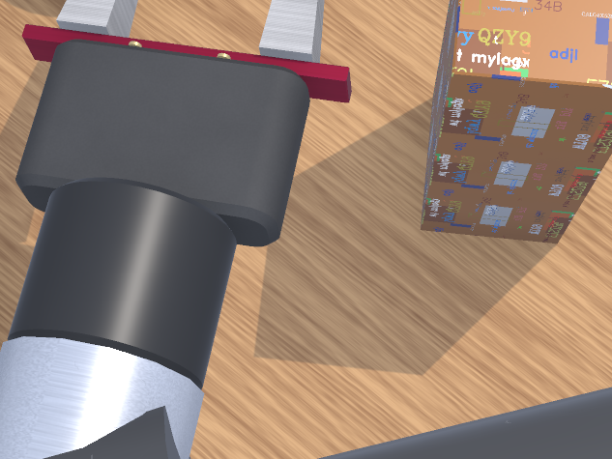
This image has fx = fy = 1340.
From the lens, pixel <219, 134> is about 47.2 centimeters away.
From the lens, pixel <4, 11> is about 68.2 centimeters away.
From the lens, the box at <530, 110> is about 47.5 centimeters away.
From the lens, pixel <60, 286> is about 43.8 centimeters away.
From the lens, pixel <218, 431> is about 62.2 centimeters away.
